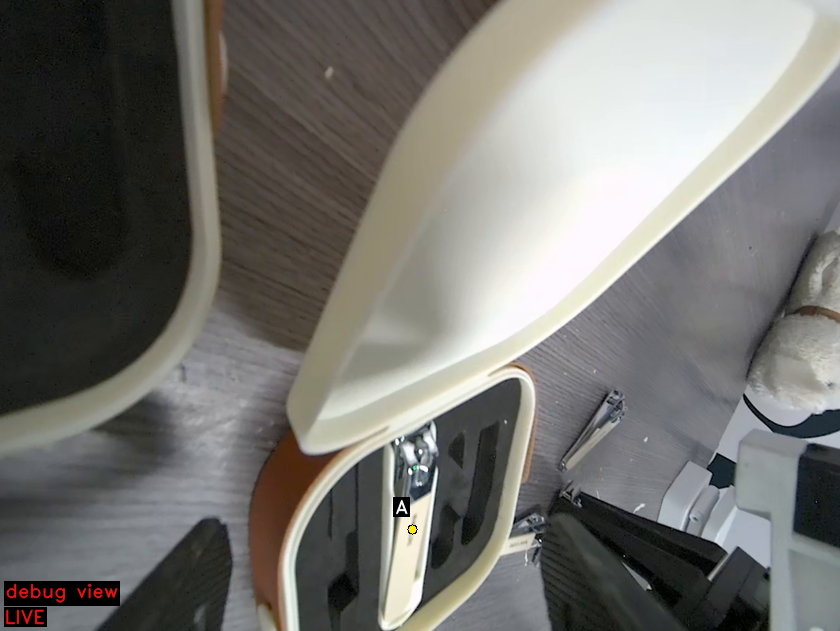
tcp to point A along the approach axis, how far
Approximately 33mm.
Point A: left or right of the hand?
Right.
